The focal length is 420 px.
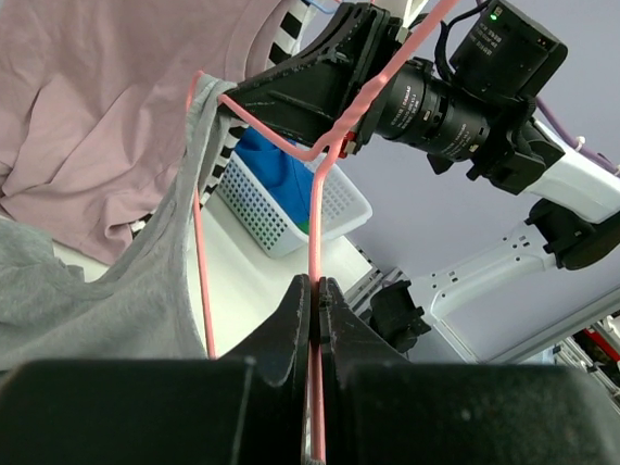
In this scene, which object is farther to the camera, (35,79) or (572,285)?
(572,285)

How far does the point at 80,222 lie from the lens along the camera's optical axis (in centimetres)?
52.9

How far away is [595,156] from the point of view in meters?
0.481

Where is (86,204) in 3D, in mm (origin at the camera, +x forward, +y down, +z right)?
(539, -35, -282)

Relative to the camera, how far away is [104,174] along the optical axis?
0.548m

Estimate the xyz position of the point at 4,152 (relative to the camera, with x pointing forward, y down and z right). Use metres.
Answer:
(0.469, -0.087, -0.334)

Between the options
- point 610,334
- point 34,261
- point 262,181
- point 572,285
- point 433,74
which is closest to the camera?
point 433,74

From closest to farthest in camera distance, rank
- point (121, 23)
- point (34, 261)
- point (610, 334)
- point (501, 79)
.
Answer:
point (501, 79) → point (34, 261) → point (121, 23) → point (610, 334)

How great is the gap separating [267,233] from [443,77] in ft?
1.389

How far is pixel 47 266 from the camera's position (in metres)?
0.412

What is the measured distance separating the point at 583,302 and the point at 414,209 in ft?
1.233

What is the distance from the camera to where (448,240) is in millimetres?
898

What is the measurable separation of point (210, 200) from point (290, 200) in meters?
0.136

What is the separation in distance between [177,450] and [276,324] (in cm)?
6.6

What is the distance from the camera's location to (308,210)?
2.380 ft

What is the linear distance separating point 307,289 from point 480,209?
0.806 m

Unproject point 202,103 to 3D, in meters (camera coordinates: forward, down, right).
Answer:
(0.273, -0.083, -0.069)

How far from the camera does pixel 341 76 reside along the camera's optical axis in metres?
0.285

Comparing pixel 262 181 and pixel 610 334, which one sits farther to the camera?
pixel 610 334

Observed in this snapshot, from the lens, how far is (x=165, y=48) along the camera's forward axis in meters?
0.518

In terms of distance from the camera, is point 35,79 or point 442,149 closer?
point 442,149

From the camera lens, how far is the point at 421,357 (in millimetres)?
803

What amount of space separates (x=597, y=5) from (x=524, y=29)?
544 mm
